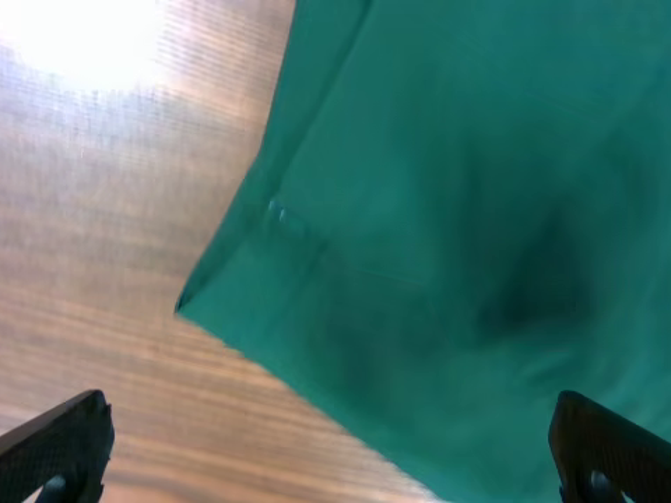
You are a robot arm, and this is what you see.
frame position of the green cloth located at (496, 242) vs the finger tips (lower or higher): higher
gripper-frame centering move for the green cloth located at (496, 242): 0.093 m to the right, 0.036 m down
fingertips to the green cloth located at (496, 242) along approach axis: 0.164 m
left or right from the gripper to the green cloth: right
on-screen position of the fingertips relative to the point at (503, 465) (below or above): above
